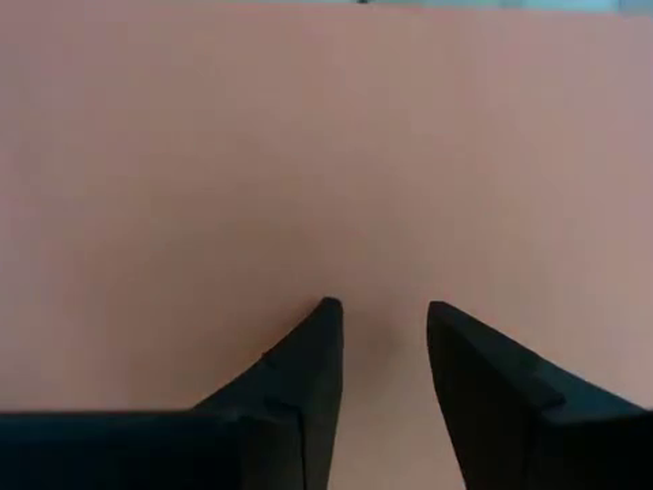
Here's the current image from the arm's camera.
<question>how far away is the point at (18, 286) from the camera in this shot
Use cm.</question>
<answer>~9.7 cm.</answer>
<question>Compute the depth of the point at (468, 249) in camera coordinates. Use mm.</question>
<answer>~125 mm.</answer>
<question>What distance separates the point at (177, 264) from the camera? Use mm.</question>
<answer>~105 mm.</answer>
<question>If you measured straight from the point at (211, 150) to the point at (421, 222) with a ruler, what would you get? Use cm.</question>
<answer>~5.8 cm.</answer>
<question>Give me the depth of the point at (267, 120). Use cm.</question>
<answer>~10.9 cm.</answer>
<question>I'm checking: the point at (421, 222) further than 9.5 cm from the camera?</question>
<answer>Yes.</answer>
